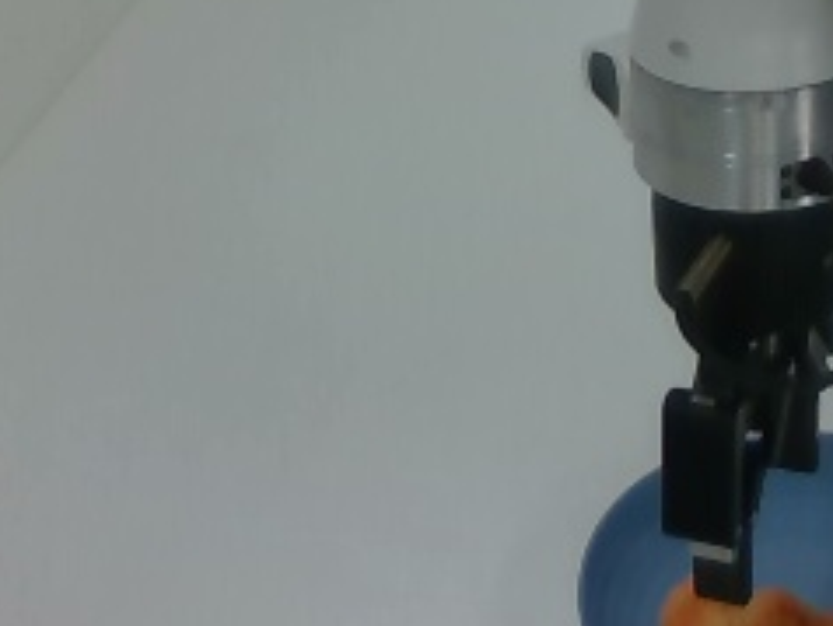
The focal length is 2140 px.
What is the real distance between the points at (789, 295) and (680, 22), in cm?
11.2
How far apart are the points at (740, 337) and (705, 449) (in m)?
0.043
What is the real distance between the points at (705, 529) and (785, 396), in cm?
5.9
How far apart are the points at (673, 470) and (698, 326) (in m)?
0.053
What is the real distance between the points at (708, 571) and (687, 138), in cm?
17.7
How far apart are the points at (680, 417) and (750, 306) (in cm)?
4.7
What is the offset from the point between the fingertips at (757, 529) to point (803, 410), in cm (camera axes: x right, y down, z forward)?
2.2, -4.6, 1.5
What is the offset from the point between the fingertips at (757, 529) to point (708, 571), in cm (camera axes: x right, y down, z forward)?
-2.9, 0.8, -5.2
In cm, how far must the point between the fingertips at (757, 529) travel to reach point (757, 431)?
7.2
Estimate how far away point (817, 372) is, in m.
0.836
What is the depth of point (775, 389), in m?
0.791
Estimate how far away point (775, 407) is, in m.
0.790
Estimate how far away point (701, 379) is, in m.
0.782
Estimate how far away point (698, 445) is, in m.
0.761
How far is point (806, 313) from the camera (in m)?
0.764
